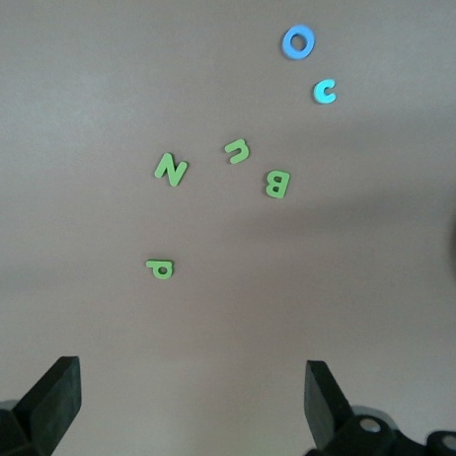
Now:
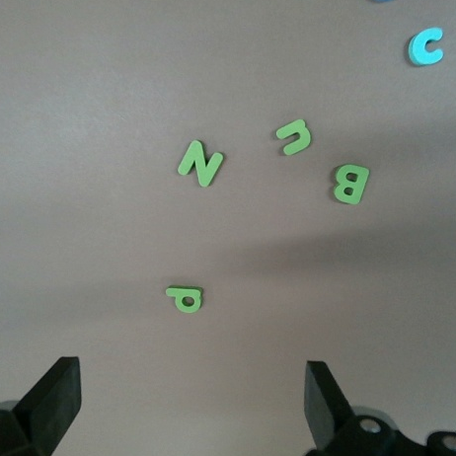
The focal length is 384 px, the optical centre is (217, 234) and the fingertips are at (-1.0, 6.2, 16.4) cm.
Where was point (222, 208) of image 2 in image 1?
[187, 201]
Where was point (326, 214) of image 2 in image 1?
[261, 205]
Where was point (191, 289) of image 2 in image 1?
[165, 261]
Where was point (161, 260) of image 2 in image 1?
[142, 240]
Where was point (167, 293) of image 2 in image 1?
[147, 265]
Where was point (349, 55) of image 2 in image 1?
[274, 95]
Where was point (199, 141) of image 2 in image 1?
[170, 153]
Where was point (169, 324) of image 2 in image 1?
[147, 288]
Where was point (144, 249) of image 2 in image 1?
[129, 232]
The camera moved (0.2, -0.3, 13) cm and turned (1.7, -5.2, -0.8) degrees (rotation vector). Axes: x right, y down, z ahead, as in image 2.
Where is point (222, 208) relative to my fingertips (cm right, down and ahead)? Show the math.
In image 1: (187, 201)
Lens distortion: small
With the camera's turn undone = (187, 201) rotated by (-1.7, 5.2, 0.8) degrees = (222, 212)
Shift in y = 212 - 208 = 4 px, too small to triangulate
Estimated depth ≈ 33.8 cm
Right of the camera = (x - centre x) · depth / focal length = (222 - 217) · 33.8 / 384 = 0.4 cm
Down from the camera = (y - centre y) · depth / focal length = (208 - 234) · 33.8 / 384 = -2.3 cm
From the fingertips = (right, down, depth) - fingertips = (0.4, -2.3, 33.8) - (-1.0, 6.2, 16.4) = (1.4, -8.5, 17.4) cm
Between the fingers? no
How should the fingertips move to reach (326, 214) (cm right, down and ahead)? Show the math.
In image 1: (261, 205)
Lens distortion: small
With the camera's turn undone = (261, 205) rotated by (-1.7, 5.2, 0.8) degrees = (297, 217)
Shift in x = 297 - 326 = -29 px
Pixels from centre = 297 - 217 = 80 px
Depth = (focal length · move right - pixels from centre · move ahead) / shift = (384 · 0.2 - 80 · 13) / (-29) = (76.8 - 1040) / (-29) = -963.2 / (-29) = 33.2 cm
Right of the camera = (x - centre x) · depth / focal length = (326 - 217) · 33.2 / 384 = 9.4 cm
Down from the camera = (y - centre y) · depth / focal length = (214 - 234) · 33.2 / 384 = -1.7 cm
From the fingertips = (right, down, depth) - fingertips = (9.4, -1.7, 33.2) - (-1.0, 6.2, 16.4) = (10.4, -7.9, 16.8) cm
Between the fingers? no
